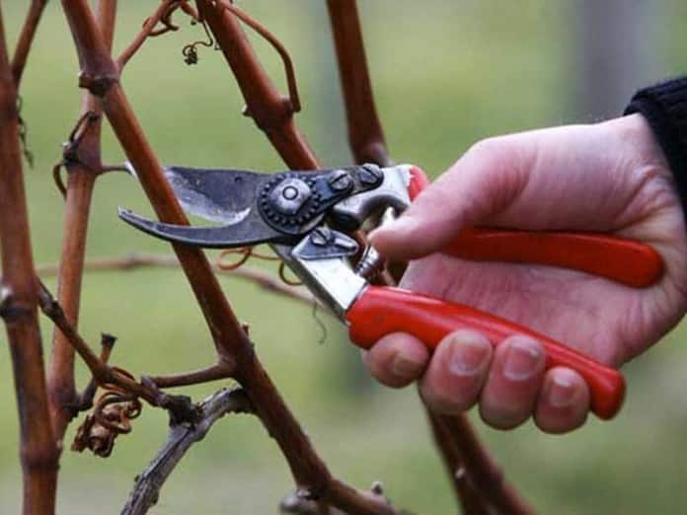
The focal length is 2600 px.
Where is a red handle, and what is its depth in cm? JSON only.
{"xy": [457, 316], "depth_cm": 101.8}
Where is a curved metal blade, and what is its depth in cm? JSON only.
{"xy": [208, 233], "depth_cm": 98.7}
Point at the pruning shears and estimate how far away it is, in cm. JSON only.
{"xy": [348, 290], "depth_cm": 101.9}
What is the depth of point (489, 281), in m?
1.119
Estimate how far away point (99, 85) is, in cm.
94.8
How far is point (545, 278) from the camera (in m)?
1.115
